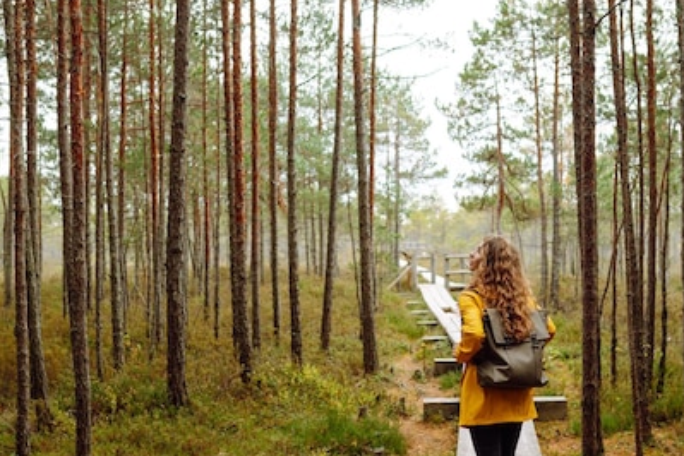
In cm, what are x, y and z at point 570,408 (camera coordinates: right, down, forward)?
(381, 302, 914)

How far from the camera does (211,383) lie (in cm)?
1100

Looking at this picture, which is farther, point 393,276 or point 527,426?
point 393,276

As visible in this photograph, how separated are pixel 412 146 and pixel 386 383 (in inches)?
948

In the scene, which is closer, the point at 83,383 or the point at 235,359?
the point at 83,383

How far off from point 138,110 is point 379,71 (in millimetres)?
8337

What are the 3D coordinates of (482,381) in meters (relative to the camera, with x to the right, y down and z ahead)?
(1.00, 1.09, 3.94)

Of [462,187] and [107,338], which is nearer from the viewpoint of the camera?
[107,338]

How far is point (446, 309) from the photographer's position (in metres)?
16.2

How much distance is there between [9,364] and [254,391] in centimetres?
644

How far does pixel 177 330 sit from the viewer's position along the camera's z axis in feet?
32.3

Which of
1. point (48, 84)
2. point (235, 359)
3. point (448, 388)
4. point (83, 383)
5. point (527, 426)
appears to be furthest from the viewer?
point (48, 84)

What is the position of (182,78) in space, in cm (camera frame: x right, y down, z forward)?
(-251, -236, 954)

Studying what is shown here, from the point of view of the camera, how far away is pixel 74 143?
26.7 feet

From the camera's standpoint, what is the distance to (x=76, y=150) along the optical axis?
26.6 ft

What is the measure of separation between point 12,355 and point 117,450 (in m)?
6.62

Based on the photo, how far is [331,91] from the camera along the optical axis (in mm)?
26038

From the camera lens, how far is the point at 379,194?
25739mm

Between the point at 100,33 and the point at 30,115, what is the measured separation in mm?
4941

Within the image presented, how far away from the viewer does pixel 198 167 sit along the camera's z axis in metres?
22.4

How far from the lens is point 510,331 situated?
157 inches

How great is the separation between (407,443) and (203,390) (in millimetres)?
4395

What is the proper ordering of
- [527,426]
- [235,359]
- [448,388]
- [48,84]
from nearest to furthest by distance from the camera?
[527,426] → [448,388] → [235,359] → [48,84]
